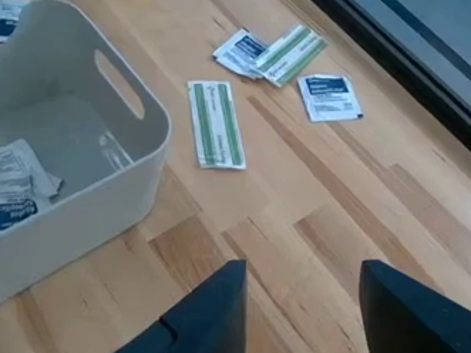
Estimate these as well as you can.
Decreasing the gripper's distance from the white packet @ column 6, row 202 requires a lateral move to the left.
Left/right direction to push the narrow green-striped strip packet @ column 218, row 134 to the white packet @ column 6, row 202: left.
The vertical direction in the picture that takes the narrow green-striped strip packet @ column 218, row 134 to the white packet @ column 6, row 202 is down.
